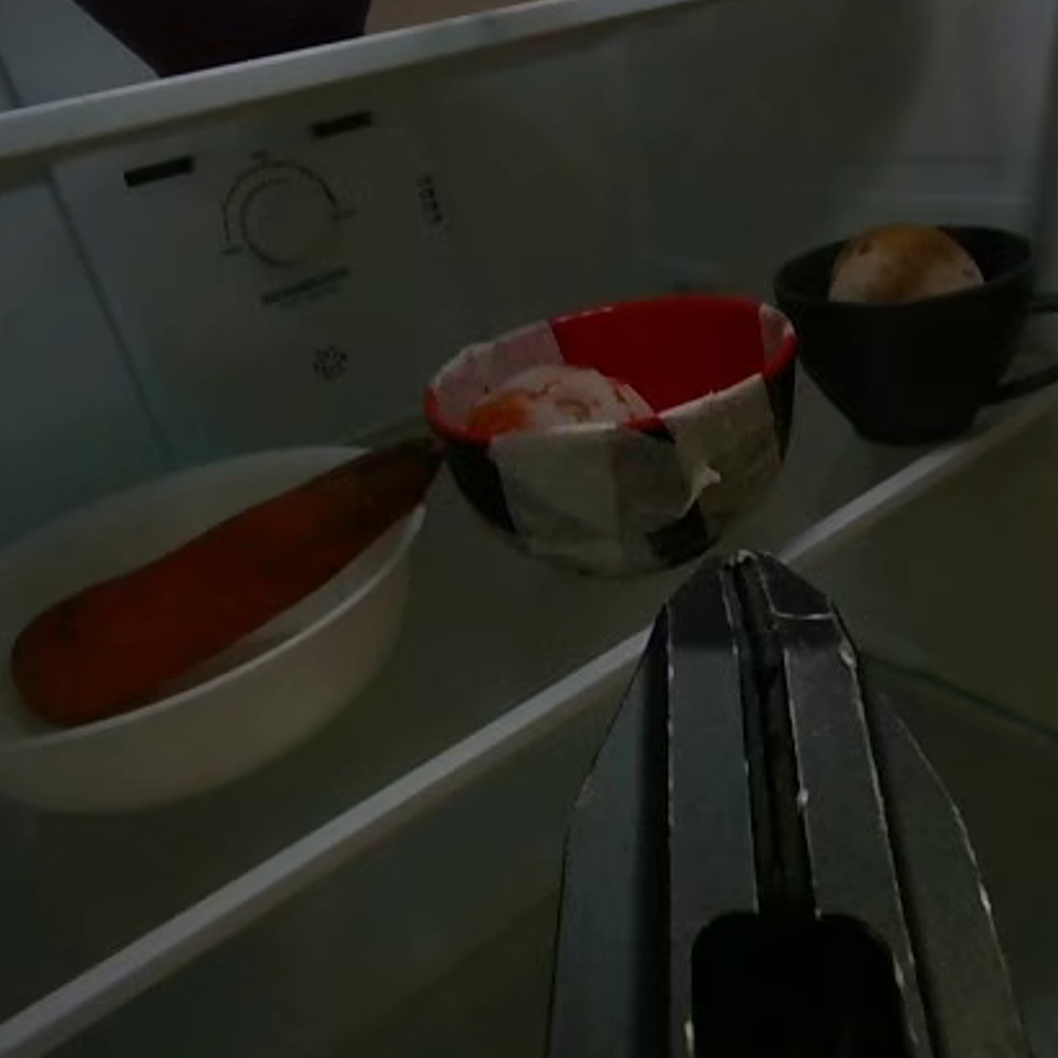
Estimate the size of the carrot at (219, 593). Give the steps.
True span ≈ 13.1 cm
Edge pixels: (19, 692), (424, 493)
Span in pixels = √((424 − 19)² + (692 − 493)²) = 451 px
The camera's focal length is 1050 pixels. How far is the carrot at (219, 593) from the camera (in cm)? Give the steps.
Distance from the camera = focal length × true span ÷ span in pixels = 1050 × 13.1 ÷ 451 = 30.5 cm
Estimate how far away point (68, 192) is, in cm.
47.5
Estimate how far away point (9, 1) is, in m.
0.457
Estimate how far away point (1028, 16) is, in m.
0.407
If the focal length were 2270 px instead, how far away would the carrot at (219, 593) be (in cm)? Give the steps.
Distance from the camera = focal length × true span ÷ span in pixels = 2270 × 13.1 ÷ 451 = 65.9 cm
